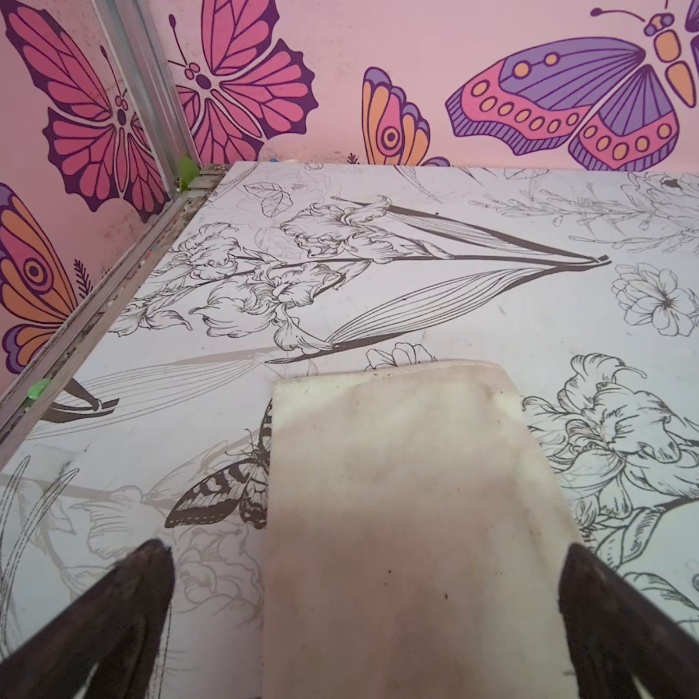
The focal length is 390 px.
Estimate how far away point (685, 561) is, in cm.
15.8
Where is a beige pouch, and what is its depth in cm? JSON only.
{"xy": [420, 535], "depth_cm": 15.9}
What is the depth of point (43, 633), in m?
0.07
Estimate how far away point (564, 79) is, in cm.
35.1
